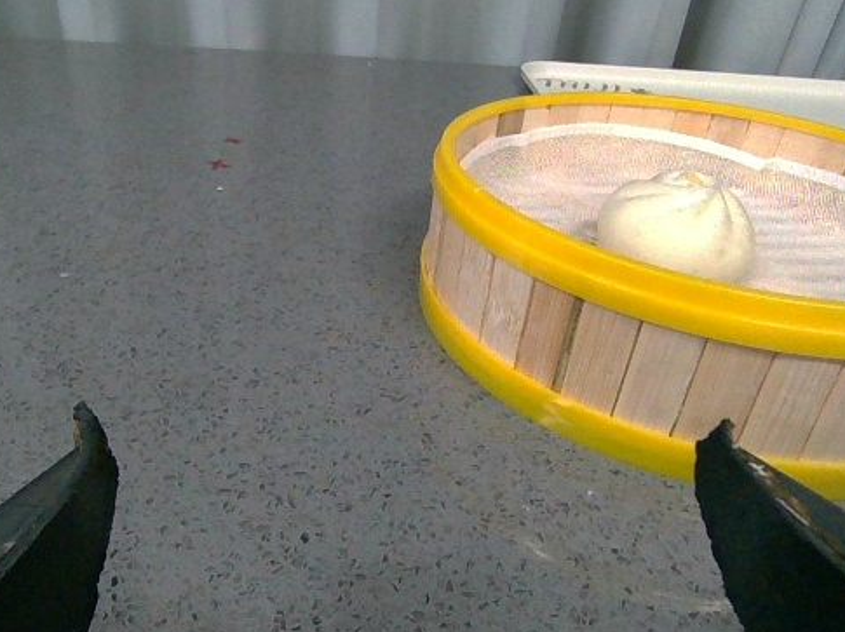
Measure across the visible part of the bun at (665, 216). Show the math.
True size: about 5.6 cm
Opposite edges: (605, 201), (755, 239)
Apparent size = sqrt((755 - 605)^2 + (239 - 201)^2) = 155 px
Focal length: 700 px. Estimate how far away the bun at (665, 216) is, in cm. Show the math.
Depth = focal length * true size / apparent size = 700 * 5.6 / 155 = 25.3 cm
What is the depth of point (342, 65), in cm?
68.5
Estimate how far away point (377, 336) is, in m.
0.278
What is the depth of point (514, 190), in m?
0.338
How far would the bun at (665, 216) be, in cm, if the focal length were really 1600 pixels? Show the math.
Depth = focal length * true size / apparent size = 1600 * 5.6 / 155 = 57.8 cm
